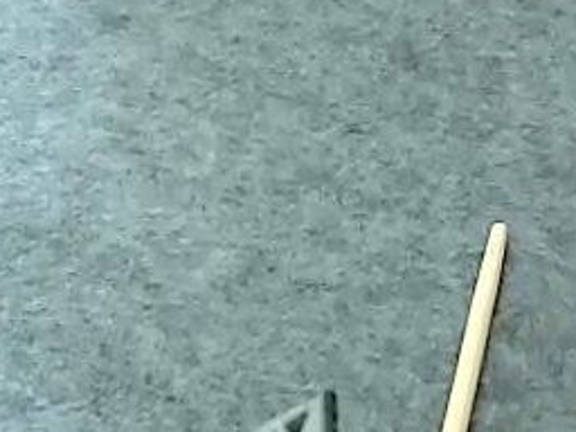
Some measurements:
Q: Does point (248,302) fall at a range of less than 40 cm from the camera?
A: Yes.
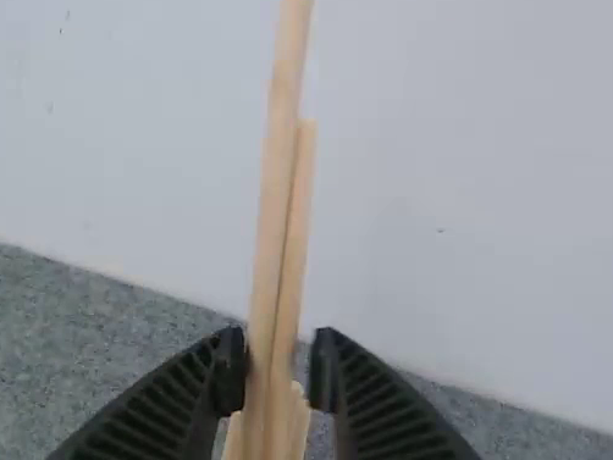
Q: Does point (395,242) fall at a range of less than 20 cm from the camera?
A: No.
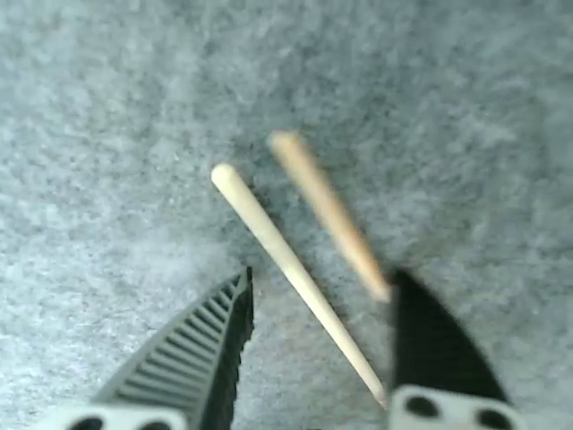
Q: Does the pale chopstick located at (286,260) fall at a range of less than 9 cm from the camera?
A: No.
